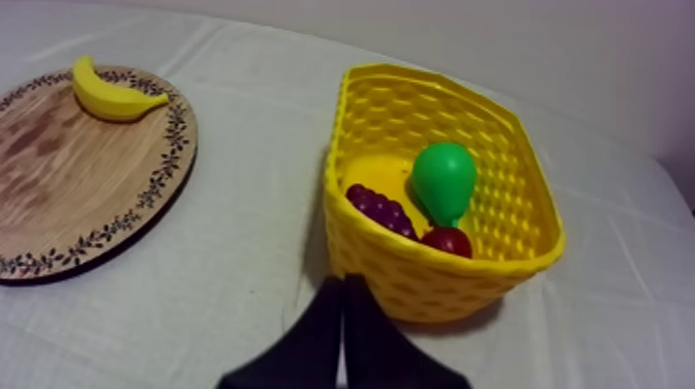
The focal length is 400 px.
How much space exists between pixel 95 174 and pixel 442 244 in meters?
0.313

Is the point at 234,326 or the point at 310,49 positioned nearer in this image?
the point at 234,326

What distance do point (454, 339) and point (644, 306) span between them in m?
0.278

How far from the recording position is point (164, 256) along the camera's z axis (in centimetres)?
28.5

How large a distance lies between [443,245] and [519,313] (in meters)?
0.109

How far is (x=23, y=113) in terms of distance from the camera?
33.6cm

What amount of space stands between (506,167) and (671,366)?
0.310 metres

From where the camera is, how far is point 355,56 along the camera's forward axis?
58.3 cm

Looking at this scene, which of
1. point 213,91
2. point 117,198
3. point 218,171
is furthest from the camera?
point 213,91

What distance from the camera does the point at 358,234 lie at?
0.232 meters

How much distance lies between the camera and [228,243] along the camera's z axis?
310mm

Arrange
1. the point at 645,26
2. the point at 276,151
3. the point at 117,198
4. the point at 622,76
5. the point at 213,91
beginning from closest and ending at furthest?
1. the point at 117,198
2. the point at 276,151
3. the point at 213,91
4. the point at 645,26
5. the point at 622,76

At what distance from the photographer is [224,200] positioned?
339 millimetres

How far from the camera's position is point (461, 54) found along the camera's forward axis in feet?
1.989

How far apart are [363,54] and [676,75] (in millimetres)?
604

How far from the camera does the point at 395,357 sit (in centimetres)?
7.7

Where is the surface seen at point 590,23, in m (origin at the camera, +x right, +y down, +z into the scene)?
(0.381, -0.285, 0.540)

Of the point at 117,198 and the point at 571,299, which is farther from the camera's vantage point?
the point at 571,299

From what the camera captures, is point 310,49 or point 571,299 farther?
point 310,49

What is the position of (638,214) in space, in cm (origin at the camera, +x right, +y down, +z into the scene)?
(43.0, 2.9, 51.0)

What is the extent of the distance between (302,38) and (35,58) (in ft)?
1.353

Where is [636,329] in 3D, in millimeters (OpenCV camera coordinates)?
(308, 148, 351)

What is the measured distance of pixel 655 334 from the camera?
353 mm
